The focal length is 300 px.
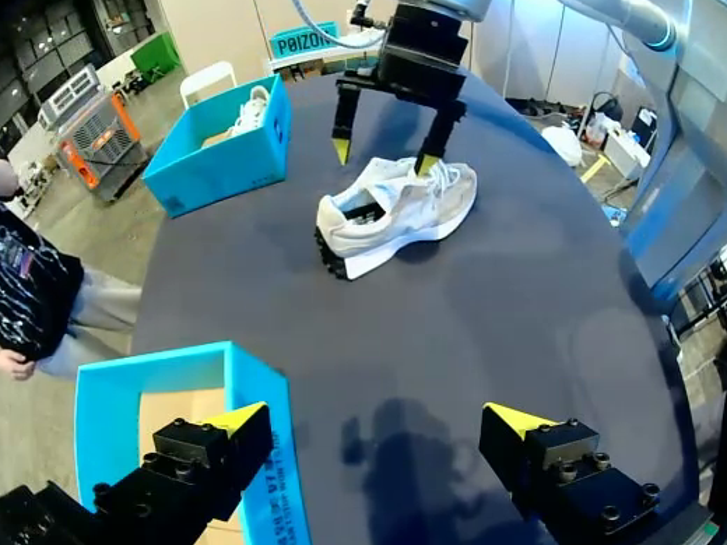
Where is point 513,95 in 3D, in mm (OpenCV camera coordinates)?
(1282, -1592, 2015)

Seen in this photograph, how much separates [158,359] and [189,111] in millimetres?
784

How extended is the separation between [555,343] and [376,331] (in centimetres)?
25.6

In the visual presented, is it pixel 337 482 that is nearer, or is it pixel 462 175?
pixel 337 482

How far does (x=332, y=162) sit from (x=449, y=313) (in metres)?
0.409

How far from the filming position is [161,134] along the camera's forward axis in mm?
2913

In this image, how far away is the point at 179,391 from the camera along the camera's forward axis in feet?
1.196

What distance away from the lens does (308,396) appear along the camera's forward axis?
35.2 cm

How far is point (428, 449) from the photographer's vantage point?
298mm

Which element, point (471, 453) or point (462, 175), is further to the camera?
point (462, 175)

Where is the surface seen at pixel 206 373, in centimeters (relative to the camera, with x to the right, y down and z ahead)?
(-19.1, 11.8, 30.5)

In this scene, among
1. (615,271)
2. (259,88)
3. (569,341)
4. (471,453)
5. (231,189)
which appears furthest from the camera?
(259,88)

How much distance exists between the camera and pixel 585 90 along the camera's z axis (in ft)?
5.900

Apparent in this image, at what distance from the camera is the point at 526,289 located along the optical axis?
39.2cm

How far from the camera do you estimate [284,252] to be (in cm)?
48.6

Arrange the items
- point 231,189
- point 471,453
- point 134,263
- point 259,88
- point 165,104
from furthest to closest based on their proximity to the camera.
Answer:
point 165,104, point 134,263, point 259,88, point 231,189, point 471,453

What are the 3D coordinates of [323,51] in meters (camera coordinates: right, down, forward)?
(-0.258, -1.357, 1.420)

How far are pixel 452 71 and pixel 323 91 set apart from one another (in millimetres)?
824

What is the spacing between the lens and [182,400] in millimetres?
358

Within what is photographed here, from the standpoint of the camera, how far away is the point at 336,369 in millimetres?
368

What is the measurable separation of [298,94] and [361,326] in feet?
2.860

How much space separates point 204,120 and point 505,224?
873 mm

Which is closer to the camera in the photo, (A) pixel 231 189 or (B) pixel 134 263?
(A) pixel 231 189
